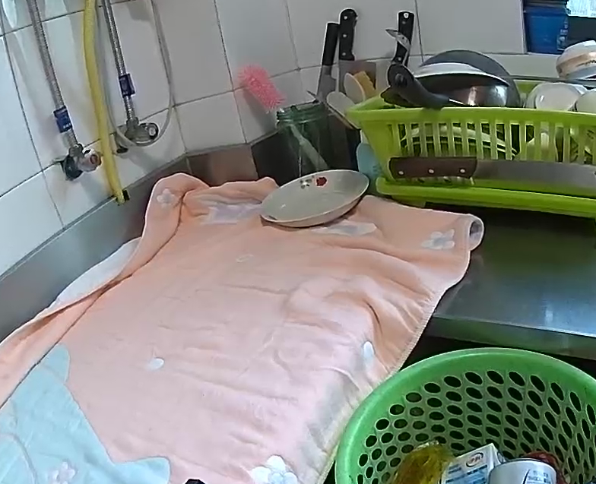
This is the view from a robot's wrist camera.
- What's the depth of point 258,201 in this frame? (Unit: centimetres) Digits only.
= 85.1
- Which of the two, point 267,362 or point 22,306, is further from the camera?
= point 22,306
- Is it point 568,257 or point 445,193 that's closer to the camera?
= point 568,257
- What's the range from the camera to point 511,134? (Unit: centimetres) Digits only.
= 54.6
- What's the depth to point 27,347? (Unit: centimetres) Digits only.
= 59.8
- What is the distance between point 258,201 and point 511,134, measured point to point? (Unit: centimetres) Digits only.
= 45.8
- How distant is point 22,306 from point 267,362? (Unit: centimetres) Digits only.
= 44.1
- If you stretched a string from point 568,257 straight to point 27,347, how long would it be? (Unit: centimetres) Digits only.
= 75.2
